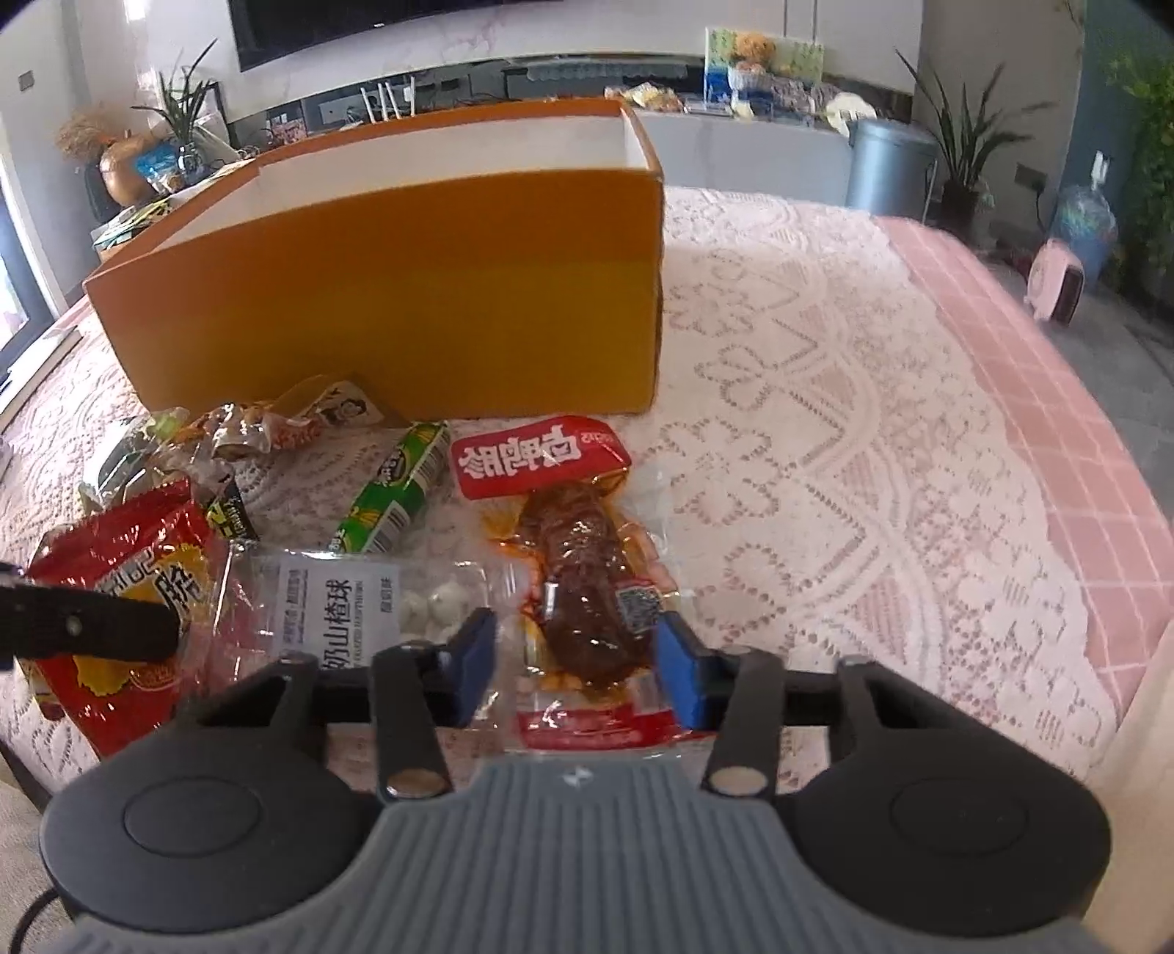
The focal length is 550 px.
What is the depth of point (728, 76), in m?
1.283
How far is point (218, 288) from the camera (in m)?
0.191
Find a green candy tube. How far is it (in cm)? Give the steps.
Location: (393, 500)
Edges: (375, 477), (420, 511)
Size in pixels = sqrt((420 - 375)**2 + (511 - 477)**2) = 56 px
Real size ~ 2.2 cm
Depth = focal length * real size / size in pixels = 550 * 2.2 / 56 = 21.6 cm
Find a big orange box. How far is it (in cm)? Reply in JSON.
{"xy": [412, 309], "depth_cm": 20.7}
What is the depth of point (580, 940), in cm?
3.5
